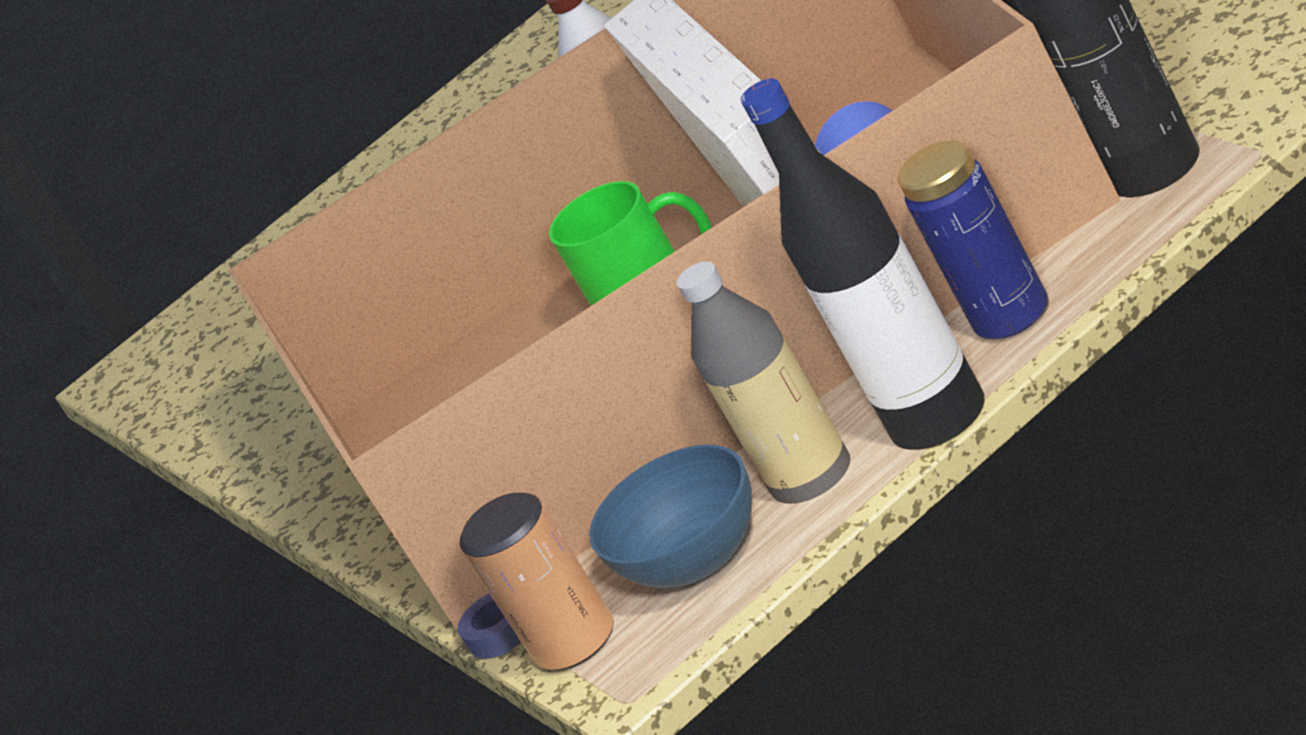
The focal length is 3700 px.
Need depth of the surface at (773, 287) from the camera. 275 cm.
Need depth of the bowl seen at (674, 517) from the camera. 273 cm.
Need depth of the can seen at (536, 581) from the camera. 262 cm.
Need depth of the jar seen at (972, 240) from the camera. 269 cm.
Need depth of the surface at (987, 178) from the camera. 269 cm.
